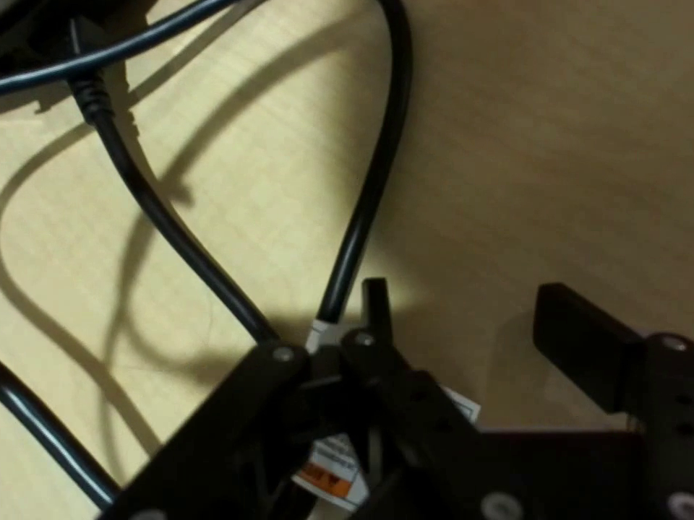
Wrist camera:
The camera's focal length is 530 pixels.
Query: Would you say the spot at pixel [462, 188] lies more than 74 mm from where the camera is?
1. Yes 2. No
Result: 1
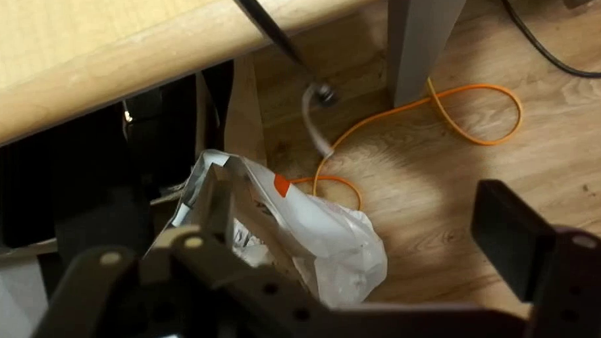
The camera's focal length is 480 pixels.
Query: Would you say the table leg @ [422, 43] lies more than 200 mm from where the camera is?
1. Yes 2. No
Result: 1
